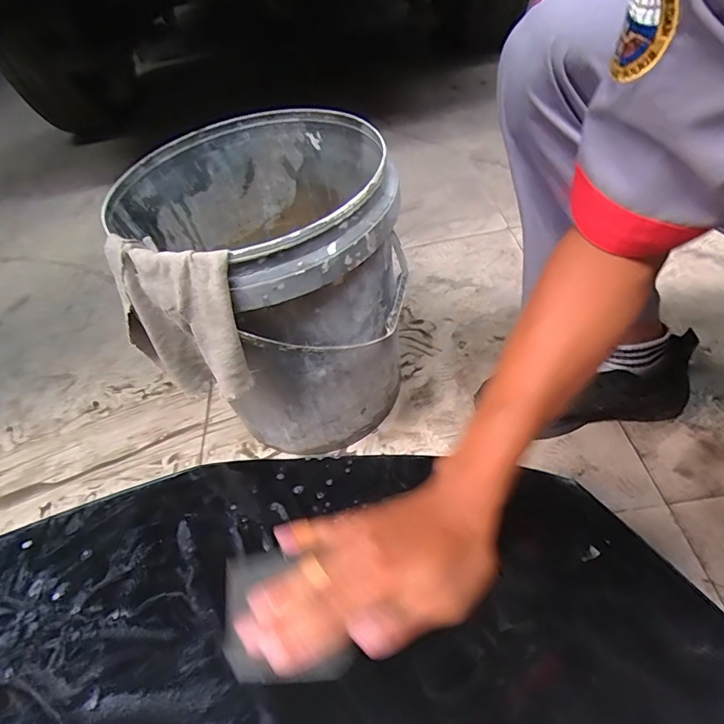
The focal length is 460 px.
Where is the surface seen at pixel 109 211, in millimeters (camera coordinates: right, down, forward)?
(-271, -162, 497)

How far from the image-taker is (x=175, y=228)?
0.610 m

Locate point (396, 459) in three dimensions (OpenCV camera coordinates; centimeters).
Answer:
(3.2, 9.0, 42.7)

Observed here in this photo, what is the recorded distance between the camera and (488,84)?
1.558 metres

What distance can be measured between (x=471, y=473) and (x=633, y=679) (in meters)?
0.150

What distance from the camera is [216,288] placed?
0.395m

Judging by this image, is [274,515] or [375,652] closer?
[375,652]

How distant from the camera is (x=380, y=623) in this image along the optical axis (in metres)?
0.281

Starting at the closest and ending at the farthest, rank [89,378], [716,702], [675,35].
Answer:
[675,35] < [716,702] < [89,378]

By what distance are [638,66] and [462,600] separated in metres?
0.319

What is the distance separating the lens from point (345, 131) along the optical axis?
0.571m

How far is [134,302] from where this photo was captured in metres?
0.440

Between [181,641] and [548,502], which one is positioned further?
[548,502]

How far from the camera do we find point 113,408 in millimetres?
803

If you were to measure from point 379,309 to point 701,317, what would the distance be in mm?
571

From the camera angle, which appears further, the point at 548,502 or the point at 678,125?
the point at 548,502

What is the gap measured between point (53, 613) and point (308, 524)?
190 mm

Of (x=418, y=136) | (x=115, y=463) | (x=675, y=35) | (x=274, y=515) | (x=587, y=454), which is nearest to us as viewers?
(x=675, y=35)

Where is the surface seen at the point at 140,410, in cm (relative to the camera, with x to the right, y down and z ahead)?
(-37.6, 8.3, 78.4)

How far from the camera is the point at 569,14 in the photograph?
328 mm

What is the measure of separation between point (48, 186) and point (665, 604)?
1.961 meters

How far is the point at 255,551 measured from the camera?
345mm

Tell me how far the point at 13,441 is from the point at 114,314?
0.294 meters
